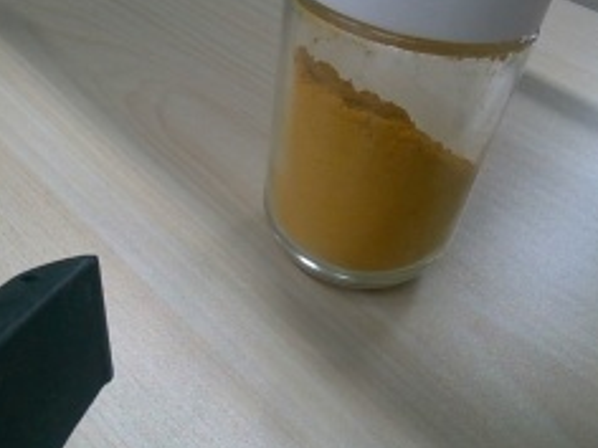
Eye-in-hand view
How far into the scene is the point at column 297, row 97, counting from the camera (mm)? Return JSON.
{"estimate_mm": 122}
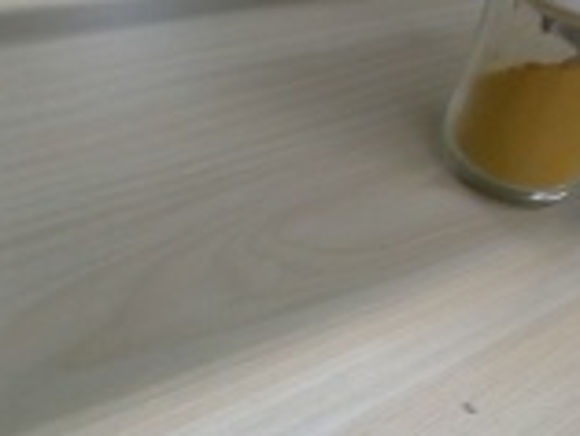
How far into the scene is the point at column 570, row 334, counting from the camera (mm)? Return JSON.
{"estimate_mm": 249}
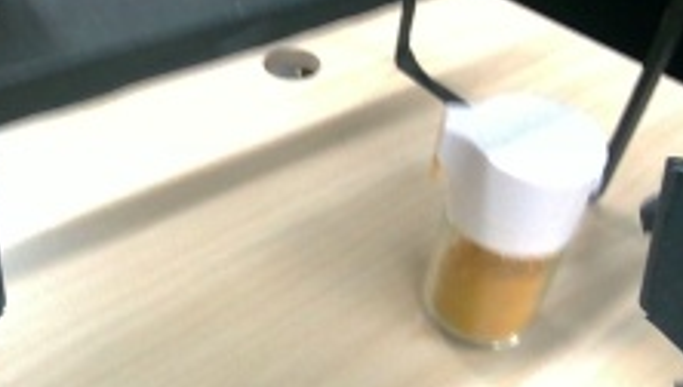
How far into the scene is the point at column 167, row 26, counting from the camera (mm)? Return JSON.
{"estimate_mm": 199}
